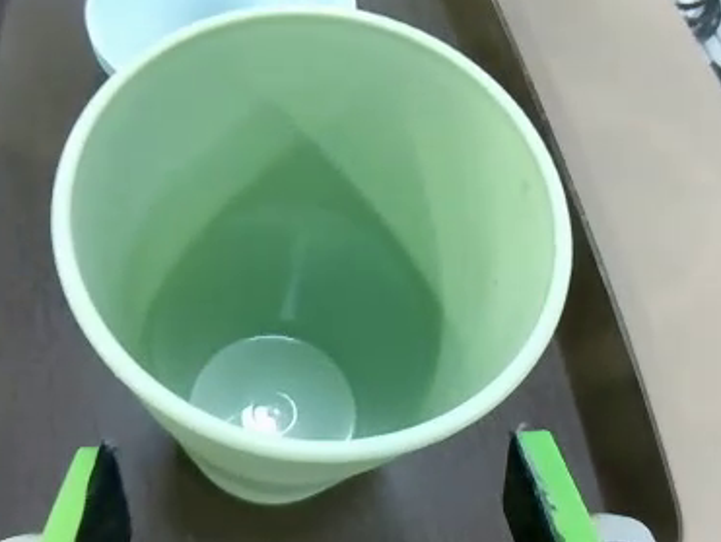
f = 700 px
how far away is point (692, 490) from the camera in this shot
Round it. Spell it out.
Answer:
Twenty-eight centimetres
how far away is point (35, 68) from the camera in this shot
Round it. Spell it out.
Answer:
Thirty-one centimetres
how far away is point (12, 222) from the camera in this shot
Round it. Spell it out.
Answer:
Twenty-eight centimetres
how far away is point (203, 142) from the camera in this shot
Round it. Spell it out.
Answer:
Fifteen centimetres
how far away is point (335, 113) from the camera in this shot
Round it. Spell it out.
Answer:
Sixteen centimetres
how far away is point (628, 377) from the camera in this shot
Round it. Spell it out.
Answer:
Twenty-seven centimetres
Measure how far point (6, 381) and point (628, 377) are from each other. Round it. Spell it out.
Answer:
Twenty-four centimetres
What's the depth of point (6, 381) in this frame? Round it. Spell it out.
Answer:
Twenty-five centimetres
